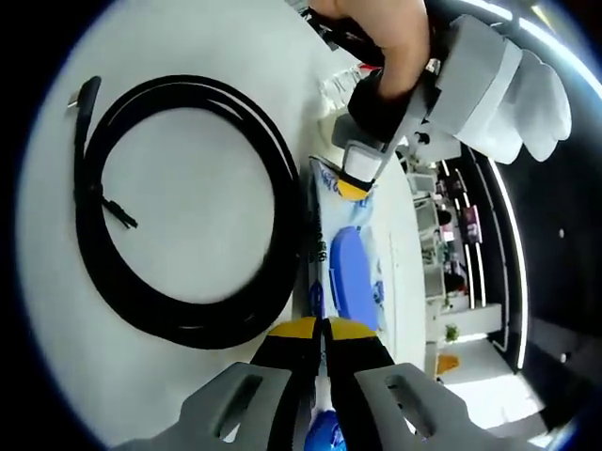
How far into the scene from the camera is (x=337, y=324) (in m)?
0.10

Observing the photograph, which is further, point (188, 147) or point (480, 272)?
point (480, 272)

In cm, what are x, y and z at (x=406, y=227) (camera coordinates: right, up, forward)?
(27.9, 0.3, 58.9)

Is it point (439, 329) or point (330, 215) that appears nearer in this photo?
point (330, 215)

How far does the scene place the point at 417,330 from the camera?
537 mm

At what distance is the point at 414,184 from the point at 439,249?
105.2cm

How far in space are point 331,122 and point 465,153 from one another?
5.25 metres

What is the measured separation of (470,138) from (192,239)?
136 millimetres

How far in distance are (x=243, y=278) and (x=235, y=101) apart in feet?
0.34

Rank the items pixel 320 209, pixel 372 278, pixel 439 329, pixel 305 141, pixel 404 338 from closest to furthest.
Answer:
1. pixel 320 209
2. pixel 305 141
3. pixel 372 278
4. pixel 404 338
5. pixel 439 329

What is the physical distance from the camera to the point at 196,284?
0.243ft

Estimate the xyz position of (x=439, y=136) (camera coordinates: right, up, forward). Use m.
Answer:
(2.905, 2.218, 3.765)

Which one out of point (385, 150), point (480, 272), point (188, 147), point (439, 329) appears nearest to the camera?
point (188, 147)

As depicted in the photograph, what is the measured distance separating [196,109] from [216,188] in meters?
0.05

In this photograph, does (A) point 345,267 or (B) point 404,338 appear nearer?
(A) point 345,267

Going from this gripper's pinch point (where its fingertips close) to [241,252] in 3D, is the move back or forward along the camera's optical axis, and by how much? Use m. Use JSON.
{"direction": "back", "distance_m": 0.029}

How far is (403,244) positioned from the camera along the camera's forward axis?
1.606 feet

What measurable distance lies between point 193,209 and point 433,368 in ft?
10.65

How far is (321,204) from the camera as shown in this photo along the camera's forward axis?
0.475ft

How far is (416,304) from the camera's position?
0.56 m

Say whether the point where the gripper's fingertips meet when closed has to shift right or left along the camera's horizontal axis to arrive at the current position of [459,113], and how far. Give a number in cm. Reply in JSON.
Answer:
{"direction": "right", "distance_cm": 5.0}

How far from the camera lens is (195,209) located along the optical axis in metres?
0.08

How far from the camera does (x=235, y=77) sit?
0.358ft

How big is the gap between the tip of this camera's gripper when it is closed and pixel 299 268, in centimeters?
3.8

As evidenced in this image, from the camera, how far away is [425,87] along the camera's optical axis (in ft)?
0.21

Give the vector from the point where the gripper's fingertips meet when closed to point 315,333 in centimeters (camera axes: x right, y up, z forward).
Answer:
(-1.3, 0.3, -3.7)

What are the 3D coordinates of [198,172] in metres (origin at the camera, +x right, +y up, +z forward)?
(-0.060, 0.028, 0.084)
